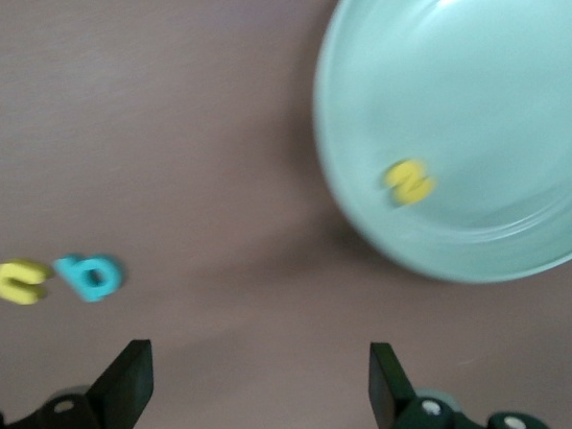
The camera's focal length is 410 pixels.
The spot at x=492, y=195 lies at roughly 9.2 in from the camera.
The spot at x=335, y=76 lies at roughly 7.8 in from the camera.
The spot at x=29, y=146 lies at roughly 8.6 in from the camera.
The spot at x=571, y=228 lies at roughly 9.2 in from the camera.
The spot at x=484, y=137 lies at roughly 8.8 in from the camera.
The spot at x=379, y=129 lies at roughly 8.6 in from the camera.
